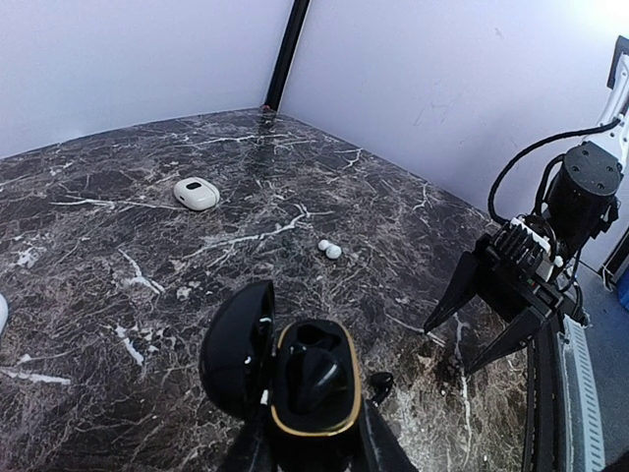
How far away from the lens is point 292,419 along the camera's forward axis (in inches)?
2.66

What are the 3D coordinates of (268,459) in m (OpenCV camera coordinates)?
(-0.009, 0.054, 0.070)

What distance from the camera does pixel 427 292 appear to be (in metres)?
0.372

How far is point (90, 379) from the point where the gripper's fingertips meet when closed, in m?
0.176

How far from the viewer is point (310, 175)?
550mm

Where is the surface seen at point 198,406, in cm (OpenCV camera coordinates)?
(-7.1, 11.1, 19.5)

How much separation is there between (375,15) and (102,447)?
91.9 cm

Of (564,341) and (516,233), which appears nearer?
(516,233)

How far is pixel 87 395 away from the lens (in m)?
0.171

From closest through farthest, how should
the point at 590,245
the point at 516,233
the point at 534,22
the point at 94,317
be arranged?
the point at 516,233 → the point at 94,317 → the point at 534,22 → the point at 590,245

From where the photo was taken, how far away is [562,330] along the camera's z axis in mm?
379

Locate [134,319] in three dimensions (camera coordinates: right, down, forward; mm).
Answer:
(-134, 63, 234)

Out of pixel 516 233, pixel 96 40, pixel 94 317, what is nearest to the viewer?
pixel 516 233

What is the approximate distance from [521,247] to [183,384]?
9.71 inches

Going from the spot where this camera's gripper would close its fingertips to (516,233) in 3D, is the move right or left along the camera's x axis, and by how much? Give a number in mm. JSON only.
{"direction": "right", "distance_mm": 141}

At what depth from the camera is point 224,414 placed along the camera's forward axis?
0.196 metres

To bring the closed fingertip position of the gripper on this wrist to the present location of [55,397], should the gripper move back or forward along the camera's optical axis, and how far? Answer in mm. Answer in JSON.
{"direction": "forward", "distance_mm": 67}

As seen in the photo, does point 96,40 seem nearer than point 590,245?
Yes

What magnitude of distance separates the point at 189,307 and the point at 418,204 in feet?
1.508

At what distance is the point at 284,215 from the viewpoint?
42.3 centimetres

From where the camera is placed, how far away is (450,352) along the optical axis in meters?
0.300

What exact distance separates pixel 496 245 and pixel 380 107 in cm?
67.3

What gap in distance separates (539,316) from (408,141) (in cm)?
63.8

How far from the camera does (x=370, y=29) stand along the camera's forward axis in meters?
0.722

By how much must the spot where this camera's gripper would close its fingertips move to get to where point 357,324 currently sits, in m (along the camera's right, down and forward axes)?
(0.044, 0.026, 0.208)

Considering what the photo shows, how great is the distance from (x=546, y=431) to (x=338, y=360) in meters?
0.316

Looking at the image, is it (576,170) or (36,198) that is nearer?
(576,170)
